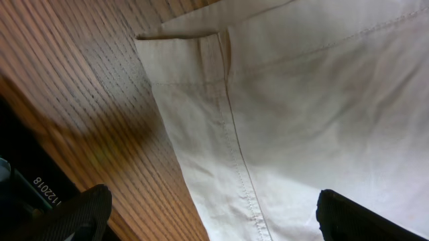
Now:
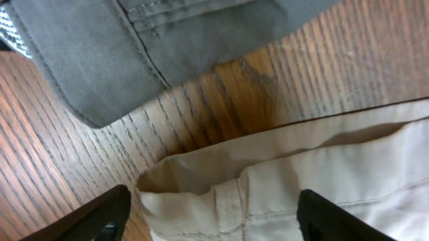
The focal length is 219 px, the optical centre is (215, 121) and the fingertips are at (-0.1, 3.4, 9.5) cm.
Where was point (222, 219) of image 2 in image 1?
[206, 68]
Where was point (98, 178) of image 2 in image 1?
[108, 52]
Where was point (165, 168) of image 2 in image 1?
[159, 31]
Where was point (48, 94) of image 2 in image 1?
out of view
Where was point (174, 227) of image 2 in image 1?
[168, 76]
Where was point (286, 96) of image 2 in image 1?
out of view
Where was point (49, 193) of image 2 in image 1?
[72, 70]
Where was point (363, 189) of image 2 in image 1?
[324, 35]
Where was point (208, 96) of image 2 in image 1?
out of view
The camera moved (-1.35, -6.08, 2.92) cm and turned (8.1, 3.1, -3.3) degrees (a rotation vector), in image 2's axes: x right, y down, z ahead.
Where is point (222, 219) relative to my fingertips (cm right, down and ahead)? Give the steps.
Same point in image 1: (206, 68)
Lens distortion: small
With the camera's turn undone = (206, 68) rotated by (-8.1, -3.1, 3.3) degrees = (197, 99)
Disparity in y = 99 - 219 = -120 px
Pixels from centre = 99 - 121 = -22 px
Depth = (focal length * move down - pixels from centre * move ahead) / disparity = (219 * (-6.08) - (-22) * 2.92) / (-120) = (-1331.52 - (-64.24)) / (-120) = -1267.28 / (-120) = 10.6 cm
Right of the camera = (x - centre x) * depth / focal length = (222 - 215) * 10.6 / 219 = 0.3 cm
Down from the camera = (y - centre y) * depth / focal length = (219 - 121) * 10.6 / 219 = 4.7 cm
From the fingertips = (right, down, depth) - fingertips = (0.3, 4.7, 10.6) - (-0.1, 3.4, 9.5) = (0.4, 1.3, 1.1) cm
Would closing now pinch that exact spot? maybe
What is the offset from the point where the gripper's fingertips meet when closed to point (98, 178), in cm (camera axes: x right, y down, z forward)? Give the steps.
Same point in image 1: (108, 52)
Lens distortion: small
With the camera's turn undone = (108, 52) rotated by (-8.1, -3.1, 3.3) degrees = (100, 77)
Disparity in y = 77 - 178 = -101 px
Pixels from centre = 77 - 121 = -44 px
Depth = (focal length * move down - pixels from centre * move ahead) / disparity = (219 * (-6.08) - (-44) * 2.92) / (-101) = (-1331.52 - (-128.48)) / (-101) = -1203.04 / (-101) = 11.9 cm
Right of the camera = (x - centre x) * depth / focal length = (98 - 215) * 11.9 / 219 = -6.4 cm
Down from the camera = (y - centre y) * depth / focal length = (178 - 121) * 11.9 / 219 = 3.1 cm
From the fingertips = (right, down, depth) - fingertips = (-6.4, 3.1, 11.9) - (-0.1, 3.4, 9.5) = (-6.3, -0.3, 2.4) cm
Would closing now pinch that exact spot? no
